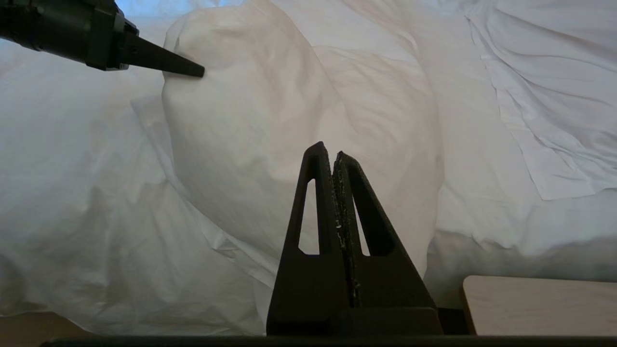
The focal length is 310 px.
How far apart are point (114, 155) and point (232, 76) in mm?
273

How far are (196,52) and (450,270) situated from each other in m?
0.447

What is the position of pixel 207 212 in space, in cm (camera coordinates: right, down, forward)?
(-12.0, 4.6, 36.5)

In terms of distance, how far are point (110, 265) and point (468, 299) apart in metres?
0.511

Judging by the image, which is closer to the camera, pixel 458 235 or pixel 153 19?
pixel 458 235

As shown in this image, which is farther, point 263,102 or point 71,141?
point 71,141

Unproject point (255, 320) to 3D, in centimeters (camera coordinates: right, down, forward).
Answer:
(-8.2, 22.6, 47.4)

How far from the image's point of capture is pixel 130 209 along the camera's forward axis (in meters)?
0.441

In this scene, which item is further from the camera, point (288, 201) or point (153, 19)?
point (153, 19)

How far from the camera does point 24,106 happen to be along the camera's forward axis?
0.506 metres

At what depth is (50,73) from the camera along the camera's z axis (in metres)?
0.586

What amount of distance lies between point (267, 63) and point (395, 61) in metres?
0.255

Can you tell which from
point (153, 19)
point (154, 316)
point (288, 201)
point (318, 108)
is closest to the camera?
point (288, 201)

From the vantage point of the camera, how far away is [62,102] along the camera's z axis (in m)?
0.518

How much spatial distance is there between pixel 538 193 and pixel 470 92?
25.3 centimetres

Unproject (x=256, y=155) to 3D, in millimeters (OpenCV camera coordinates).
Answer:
(-52, -18, 306)

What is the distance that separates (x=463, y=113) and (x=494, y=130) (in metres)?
0.062

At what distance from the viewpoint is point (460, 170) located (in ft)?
1.551

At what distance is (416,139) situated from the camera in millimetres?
361

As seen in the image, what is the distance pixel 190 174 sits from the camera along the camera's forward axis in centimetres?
34.2

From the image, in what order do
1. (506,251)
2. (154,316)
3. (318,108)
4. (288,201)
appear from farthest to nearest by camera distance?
(154,316), (506,251), (318,108), (288,201)

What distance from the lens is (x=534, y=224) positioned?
1.419 feet

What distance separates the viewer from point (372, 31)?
0.570m
